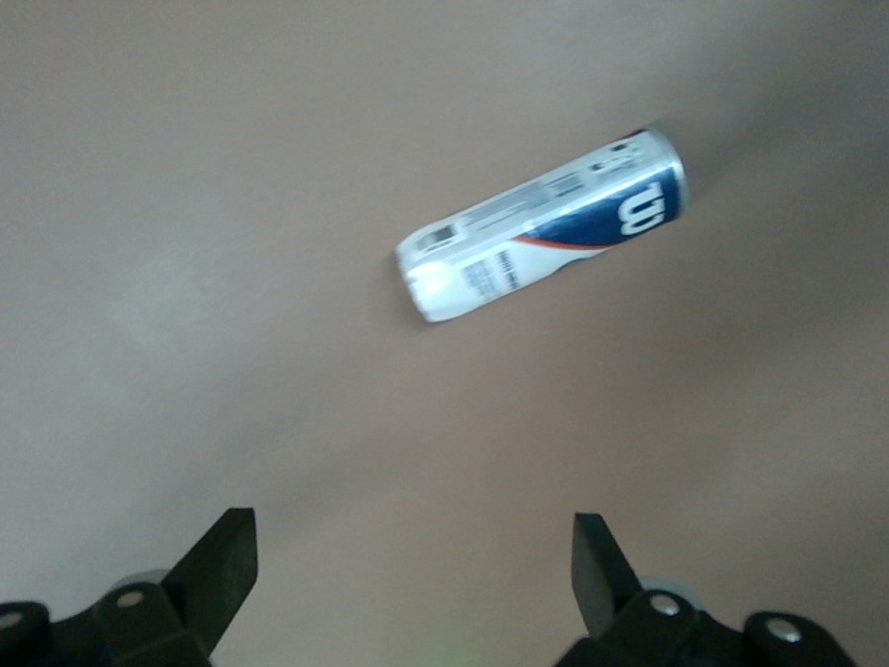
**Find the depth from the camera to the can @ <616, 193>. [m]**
0.383 metres

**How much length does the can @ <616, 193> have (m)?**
0.213 metres

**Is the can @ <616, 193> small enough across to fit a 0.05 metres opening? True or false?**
False

